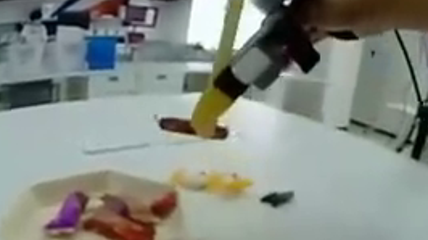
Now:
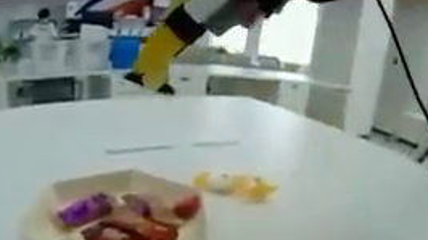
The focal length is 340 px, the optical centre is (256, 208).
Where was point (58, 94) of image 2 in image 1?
[36, 97]
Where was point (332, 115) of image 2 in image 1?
[309, 108]
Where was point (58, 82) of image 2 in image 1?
[36, 86]
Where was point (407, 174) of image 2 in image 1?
[388, 165]
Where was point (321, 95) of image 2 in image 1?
[298, 89]
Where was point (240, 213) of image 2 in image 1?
[218, 208]
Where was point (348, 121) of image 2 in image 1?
[326, 114]
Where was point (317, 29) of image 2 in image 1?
hidden
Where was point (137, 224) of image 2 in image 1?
[115, 224]
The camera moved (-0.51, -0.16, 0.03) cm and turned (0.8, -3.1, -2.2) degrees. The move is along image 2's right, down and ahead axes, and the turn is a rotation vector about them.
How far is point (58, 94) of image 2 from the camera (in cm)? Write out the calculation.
Same point in image 1: (36, 97)
Lens distortion: too large to triangulate
Depth: about 271.6 cm
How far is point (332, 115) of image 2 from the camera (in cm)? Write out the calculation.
Same point in image 1: (309, 108)
Lens distortion: too large to triangulate
Depth: about 408.2 cm
